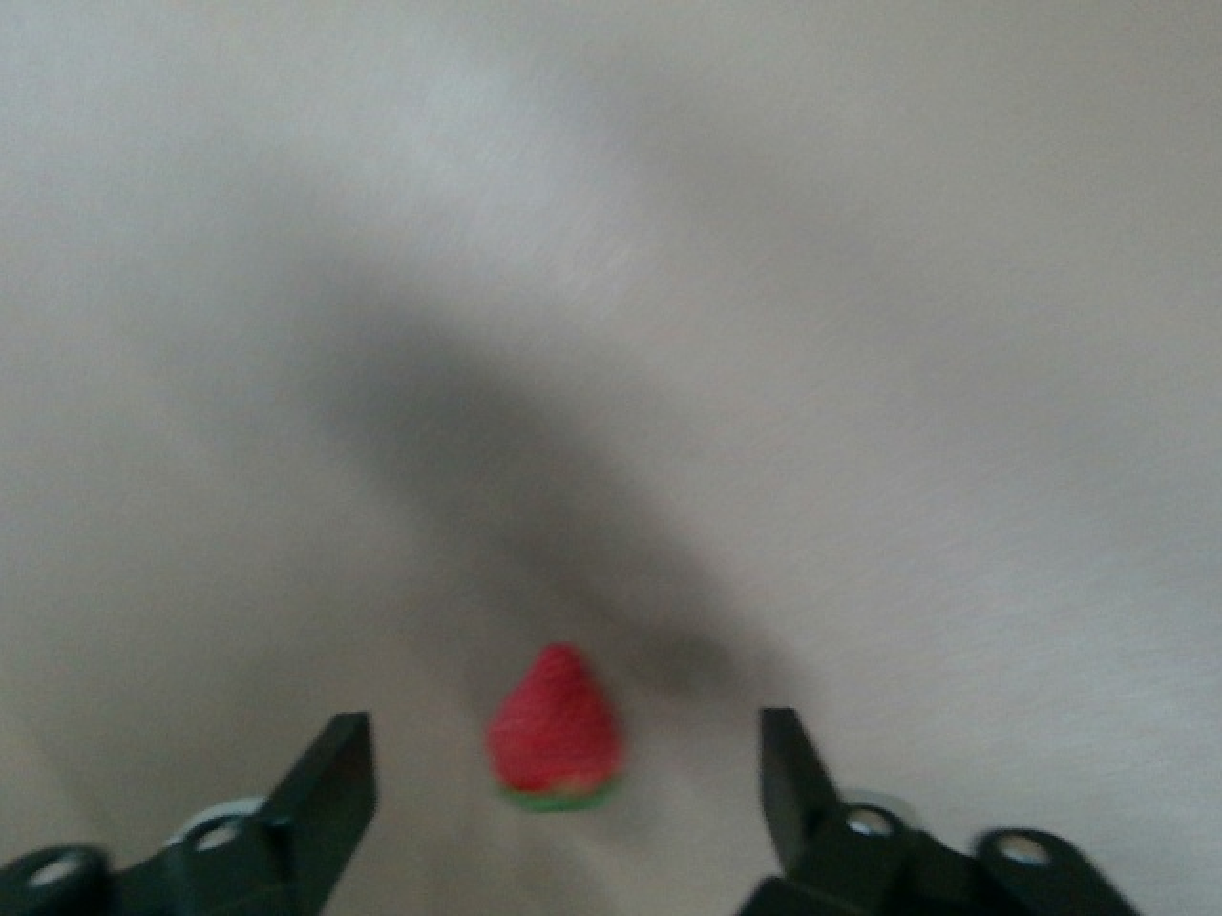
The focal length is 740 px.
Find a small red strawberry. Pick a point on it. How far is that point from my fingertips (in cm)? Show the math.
Where the fingertips would meet: at (567, 729), depth: about 16.4 cm
Small red strawberry: at (556, 733), depth: about 18.9 cm
Forward = object depth - fingertip depth = 18.9 - 16.4 = 2.5 cm
Right of the fingertips: about -0.4 cm
Down from the fingertips: about 1.0 cm
Distance = sqrt(forward^2 + right^2 + down^2) = sqrt(2.5^2 + (-0.4)^2 + 1.0^2) = 2.7 cm
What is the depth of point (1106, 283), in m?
0.185
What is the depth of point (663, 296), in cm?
20.6
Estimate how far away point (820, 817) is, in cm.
11.3
